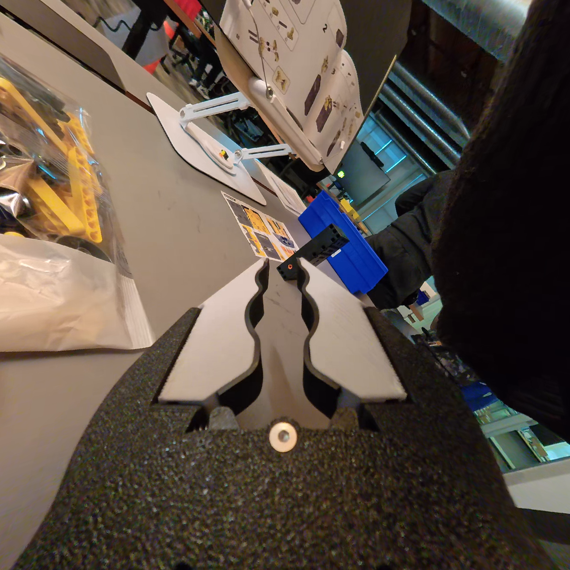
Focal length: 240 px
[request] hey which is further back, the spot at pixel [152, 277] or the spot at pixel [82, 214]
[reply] spot at pixel [152, 277]
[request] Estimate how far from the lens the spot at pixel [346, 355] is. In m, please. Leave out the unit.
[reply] 0.075
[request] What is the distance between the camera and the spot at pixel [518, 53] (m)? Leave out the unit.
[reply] 0.063
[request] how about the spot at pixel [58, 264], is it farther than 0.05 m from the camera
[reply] yes
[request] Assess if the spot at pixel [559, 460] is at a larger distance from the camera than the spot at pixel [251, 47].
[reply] yes
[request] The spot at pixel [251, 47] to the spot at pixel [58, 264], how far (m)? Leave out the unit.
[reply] 0.289
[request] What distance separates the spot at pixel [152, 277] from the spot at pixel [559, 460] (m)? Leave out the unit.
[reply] 4.697
